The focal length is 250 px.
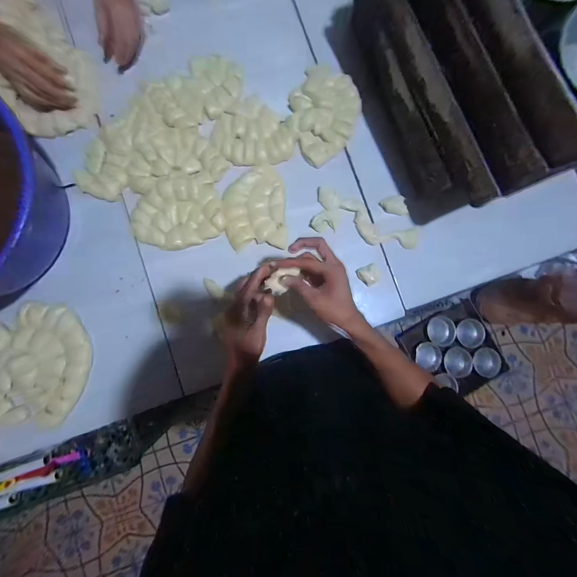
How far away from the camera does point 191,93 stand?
0.546 meters

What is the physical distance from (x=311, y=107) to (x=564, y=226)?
0.672m

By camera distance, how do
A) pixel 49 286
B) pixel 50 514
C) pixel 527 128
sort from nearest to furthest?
pixel 527 128
pixel 49 286
pixel 50 514

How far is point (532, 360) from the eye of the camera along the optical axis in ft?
4.817

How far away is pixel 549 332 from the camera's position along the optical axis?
1.502m

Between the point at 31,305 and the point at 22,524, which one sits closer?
the point at 31,305

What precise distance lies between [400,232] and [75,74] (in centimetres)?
77.3

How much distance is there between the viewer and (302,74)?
1.989ft

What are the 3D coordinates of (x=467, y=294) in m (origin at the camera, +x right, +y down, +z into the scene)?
(0.995, 0.032, 1.394)

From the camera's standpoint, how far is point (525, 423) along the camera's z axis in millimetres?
1464

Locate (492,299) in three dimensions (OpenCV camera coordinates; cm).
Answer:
(105.6, 5.7, 130.1)

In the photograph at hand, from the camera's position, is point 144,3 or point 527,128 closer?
point 527,128

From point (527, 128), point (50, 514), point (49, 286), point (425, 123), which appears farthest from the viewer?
point (50, 514)

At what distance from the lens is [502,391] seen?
1.436 metres

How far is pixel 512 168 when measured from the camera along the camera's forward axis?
0.361 meters

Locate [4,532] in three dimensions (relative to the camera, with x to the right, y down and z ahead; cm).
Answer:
(-142.0, 121.9, 125.6)

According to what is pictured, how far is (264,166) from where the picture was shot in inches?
21.42

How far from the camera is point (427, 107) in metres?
0.438

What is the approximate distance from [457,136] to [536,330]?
1.700 meters

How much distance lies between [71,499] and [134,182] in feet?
5.549

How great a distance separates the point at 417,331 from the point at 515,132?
1.270 meters

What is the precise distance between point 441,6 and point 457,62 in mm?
79

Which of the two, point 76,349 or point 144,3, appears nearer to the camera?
point 76,349
